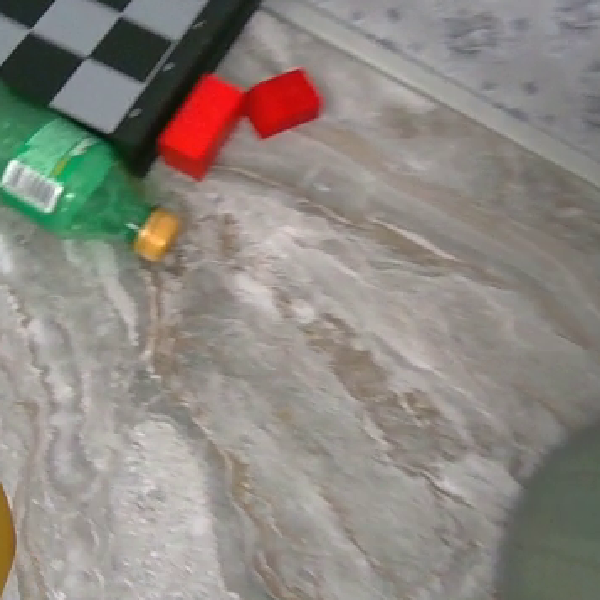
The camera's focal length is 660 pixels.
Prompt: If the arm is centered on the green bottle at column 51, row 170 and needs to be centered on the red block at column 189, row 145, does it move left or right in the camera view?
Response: Right

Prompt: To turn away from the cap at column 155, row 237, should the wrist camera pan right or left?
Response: Right

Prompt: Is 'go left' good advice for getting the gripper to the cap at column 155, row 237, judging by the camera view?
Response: Yes

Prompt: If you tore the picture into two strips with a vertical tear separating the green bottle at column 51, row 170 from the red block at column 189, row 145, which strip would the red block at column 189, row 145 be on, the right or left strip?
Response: Right

